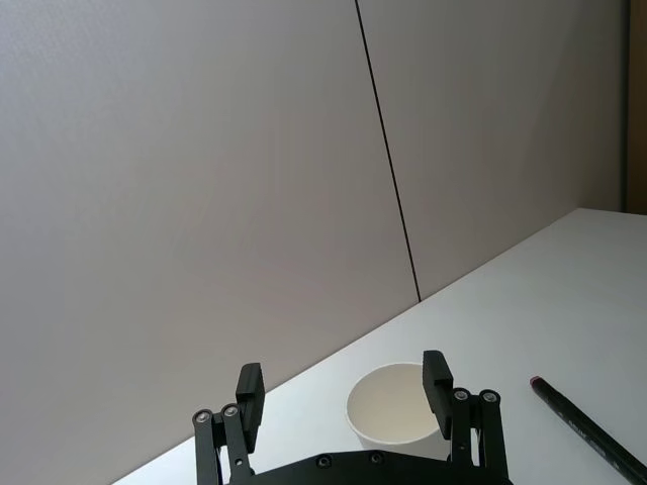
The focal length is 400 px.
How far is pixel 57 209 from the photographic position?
1.236 feet

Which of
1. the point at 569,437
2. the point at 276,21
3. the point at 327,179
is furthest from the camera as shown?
the point at 327,179

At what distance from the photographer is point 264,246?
488 mm

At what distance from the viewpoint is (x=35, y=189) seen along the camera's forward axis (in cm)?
36.5

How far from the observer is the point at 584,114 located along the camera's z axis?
2.443 feet

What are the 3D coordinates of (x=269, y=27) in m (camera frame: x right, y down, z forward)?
(-0.061, -0.230, 0.436)

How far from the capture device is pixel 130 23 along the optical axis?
0.374 metres

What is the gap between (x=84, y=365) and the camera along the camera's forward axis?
416 mm

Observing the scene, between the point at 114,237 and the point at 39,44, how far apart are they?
0.601ft

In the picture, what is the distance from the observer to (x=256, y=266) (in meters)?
0.489

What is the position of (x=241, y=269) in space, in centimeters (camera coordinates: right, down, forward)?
(-10.1, 3.9, 48.0)

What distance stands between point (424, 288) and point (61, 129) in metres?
0.513

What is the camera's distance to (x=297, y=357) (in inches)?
21.32

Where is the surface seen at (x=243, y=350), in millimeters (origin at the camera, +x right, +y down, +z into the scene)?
(-103, 143, 502)

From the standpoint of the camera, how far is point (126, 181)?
15.78 inches

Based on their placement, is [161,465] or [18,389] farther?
[161,465]

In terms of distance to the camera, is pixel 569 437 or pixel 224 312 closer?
pixel 569 437

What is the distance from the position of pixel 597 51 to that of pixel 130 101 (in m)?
0.794

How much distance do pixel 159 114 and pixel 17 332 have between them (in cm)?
25.3

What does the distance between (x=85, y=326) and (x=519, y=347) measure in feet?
1.612

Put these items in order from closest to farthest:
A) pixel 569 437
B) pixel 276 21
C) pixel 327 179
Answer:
pixel 569 437
pixel 276 21
pixel 327 179

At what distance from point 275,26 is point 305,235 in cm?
24.5

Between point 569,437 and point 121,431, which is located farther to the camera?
point 121,431
